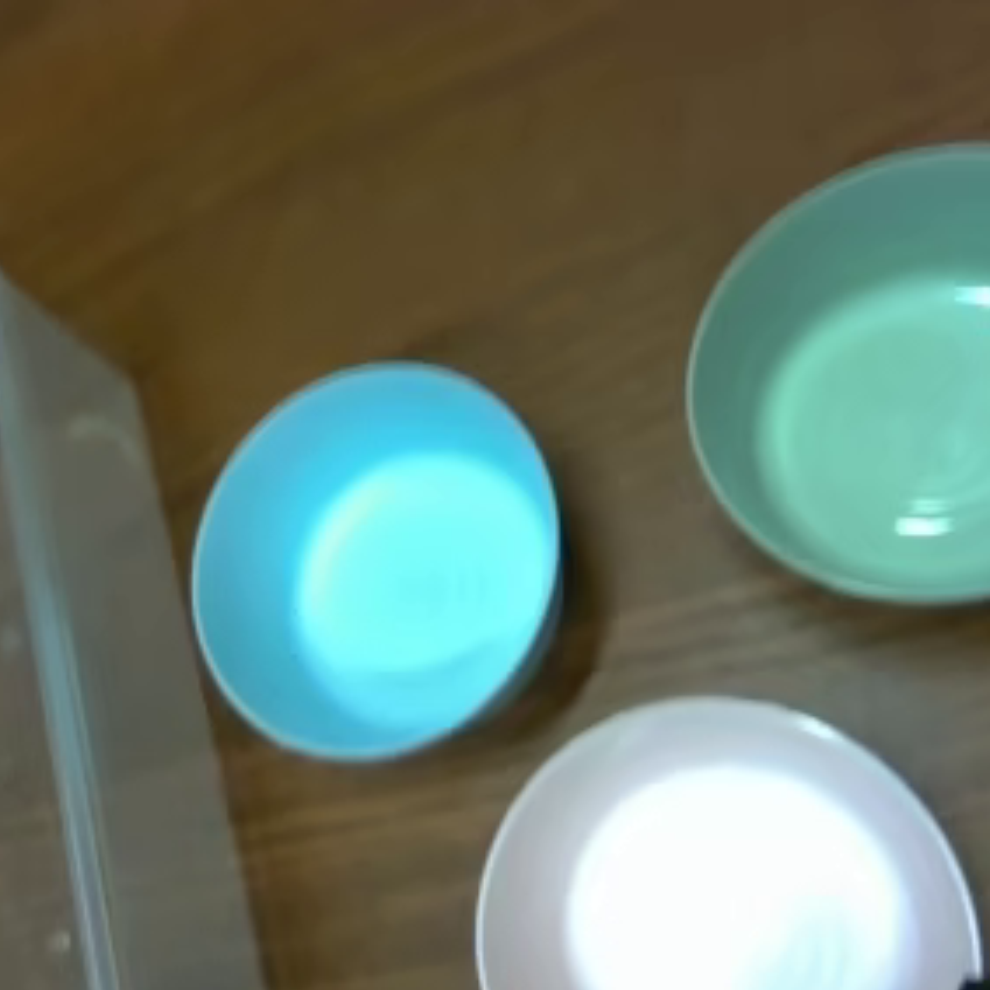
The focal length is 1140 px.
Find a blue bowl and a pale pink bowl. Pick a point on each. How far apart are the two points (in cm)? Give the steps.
Blue bowl: pixel (376, 547), depth ≈ 38.7 cm
Pale pink bowl: pixel (725, 946), depth ≈ 31.3 cm
Gap in the image plane ≈ 15.1 cm
Depth gap = 38.7 - 31.3 = 7.4 cm
Straight-line distance = √(gap in the image plane² + depth gap²) = √(15.1² + 7.4²) = 16.8 cm
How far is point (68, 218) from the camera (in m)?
0.489
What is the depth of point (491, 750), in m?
0.358
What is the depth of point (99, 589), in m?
0.365
